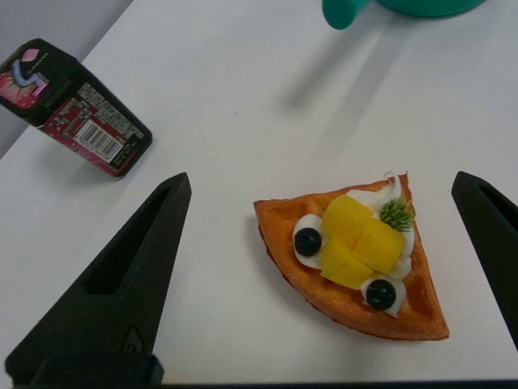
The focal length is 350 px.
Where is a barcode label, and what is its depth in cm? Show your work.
Pixel: (91, 136)
Edges: (80, 128), (115, 154)
Apparent size = sqrt((115 - 80)^2 + (154 - 128)^2) = 44 px
True size ≈ 2.8 cm
Depth = focal length * true size / apparent size = 350 * 2.8 / 44 = 22.3 cm
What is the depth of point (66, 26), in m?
0.28
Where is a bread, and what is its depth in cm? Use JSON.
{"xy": [417, 324], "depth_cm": 15.0}
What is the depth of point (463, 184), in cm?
11.2
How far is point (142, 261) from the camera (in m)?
0.08
